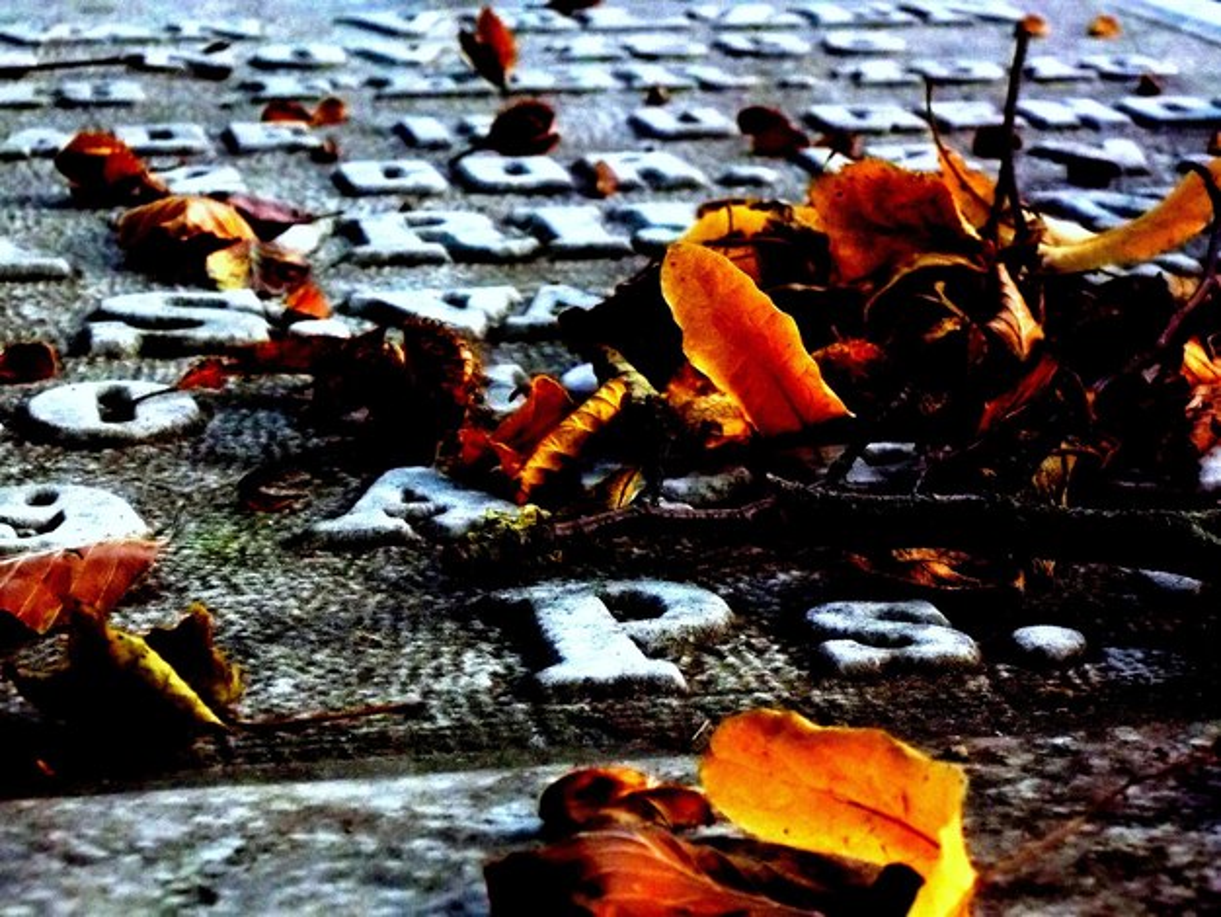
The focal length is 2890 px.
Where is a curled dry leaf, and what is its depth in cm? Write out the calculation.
Location: (137, 681)
Edge pixels: (14, 679), (240, 681)
Apparent size = √((240 − 14)² + (681 − 679)²) = 226 px
Real size ≈ 3.8 cm
Depth = focal length × real size / apparent size = 2890 × 3.8 / 226 = 48.6 cm
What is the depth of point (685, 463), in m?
0.627
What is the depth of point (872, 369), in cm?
63.4
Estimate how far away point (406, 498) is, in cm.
61.6
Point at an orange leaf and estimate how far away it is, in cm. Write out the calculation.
Location: (744, 342)
Edge pixels: (668, 252), (812, 424)
Apparent size = √((812 − 668)² + (424 − 252)²) = 224 px
Real size ≈ 4.6 cm
Depth = focal length × real size / apparent size = 2890 × 4.6 / 224 = 59.3 cm
